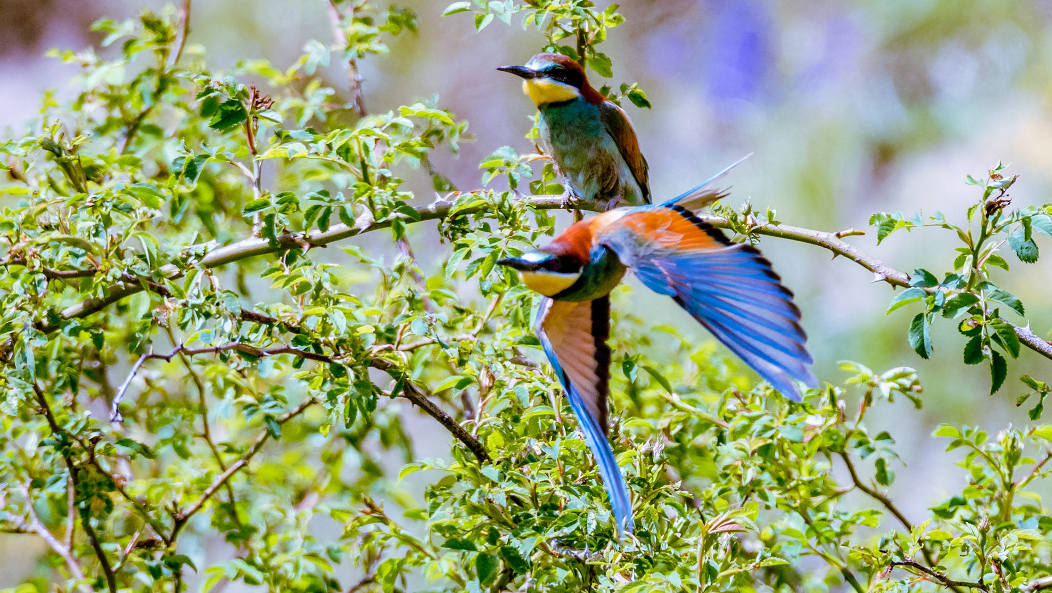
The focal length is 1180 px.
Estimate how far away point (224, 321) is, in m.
0.70
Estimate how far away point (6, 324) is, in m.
0.72
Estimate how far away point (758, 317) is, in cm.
66.8
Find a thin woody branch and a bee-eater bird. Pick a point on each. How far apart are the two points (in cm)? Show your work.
Thin woody branch: pixel (315, 357), depth ≈ 71.2 cm
Bee-eater bird: pixel (665, 270), depth ≈ 69.6 cm
Offset across the image ≈ 21.5 cm
Depth offset = 71.2 - 69.6 = 1.6 cm
Straight-line distance = √(offset across the image² + depth offset²) = √(21.5² + 1.6²) = 21.6 cm
